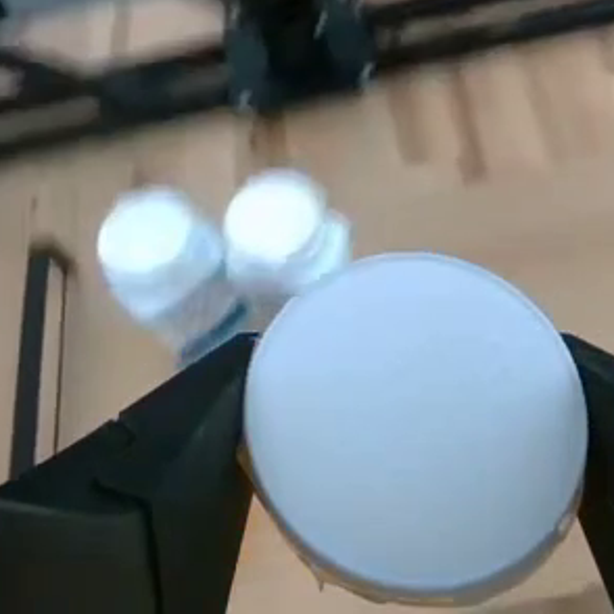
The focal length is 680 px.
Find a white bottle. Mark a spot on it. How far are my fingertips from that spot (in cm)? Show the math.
Where the fingertips would meet: pixel (410, 357), depth ≈ 10.9 cm
White bottle: pixel (159, 245), depth ≈ 27.2 cm
Ahead = object depth - fingertip depth = 27.2 - 10.9 = 16.3 cm
Right of the fingertips ≈ -8.4 cm
Down from the fingertips ≈ -1.7 cm
Distance = √(ahead² + right² + down²) = √(16.3² + (-8.4)² + (-1.7)²) = 18.4 cm
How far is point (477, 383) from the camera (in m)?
0.088
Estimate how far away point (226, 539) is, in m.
0.083
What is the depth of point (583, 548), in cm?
27.3
